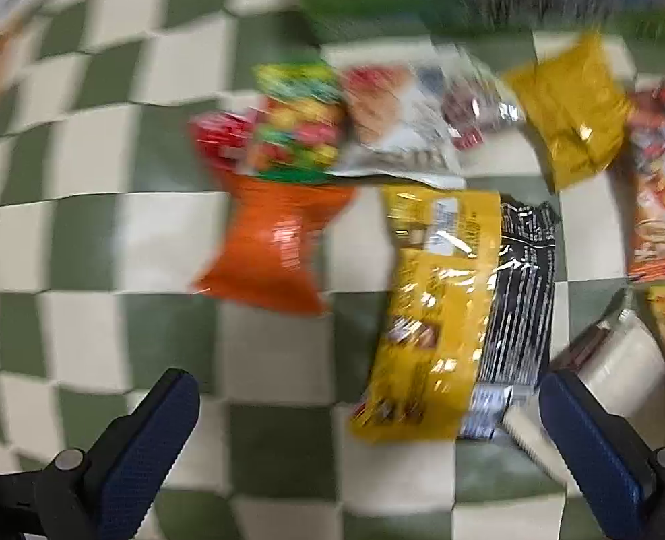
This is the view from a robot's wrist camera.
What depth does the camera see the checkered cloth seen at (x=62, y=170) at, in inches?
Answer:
10.5 inches
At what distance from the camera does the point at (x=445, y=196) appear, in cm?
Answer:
22.9 centimetres
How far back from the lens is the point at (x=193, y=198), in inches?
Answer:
10.1 inches
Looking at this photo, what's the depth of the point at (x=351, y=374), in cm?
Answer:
24.1 centimetres
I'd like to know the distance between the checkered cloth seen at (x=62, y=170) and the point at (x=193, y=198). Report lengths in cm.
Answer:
12.6 centimetres
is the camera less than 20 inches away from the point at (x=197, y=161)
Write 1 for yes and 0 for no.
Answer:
1
